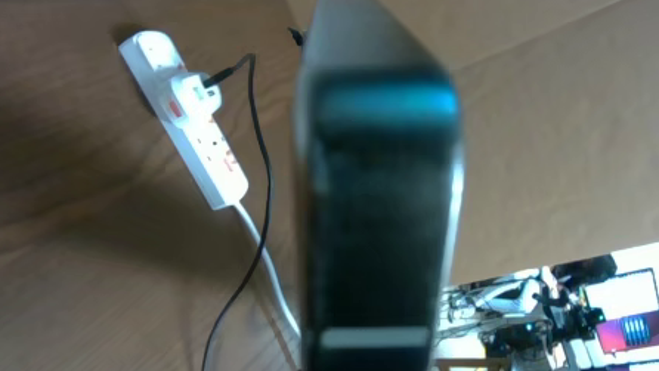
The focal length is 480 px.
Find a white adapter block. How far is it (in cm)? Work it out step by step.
Pixel: (185, 102)
Endpoints: (145, 31), (243, 195)
Span in the image = √((243 - 145)² + (195 - 31)²) = 191 px
Real span ≈ 20.4 cm
Distance = focal length · real span / span in the image = 480 · 20.4 / 191 = 51.3 cm
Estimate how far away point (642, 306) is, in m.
2.58
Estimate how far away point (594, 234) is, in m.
0.87
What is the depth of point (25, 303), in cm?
36.9
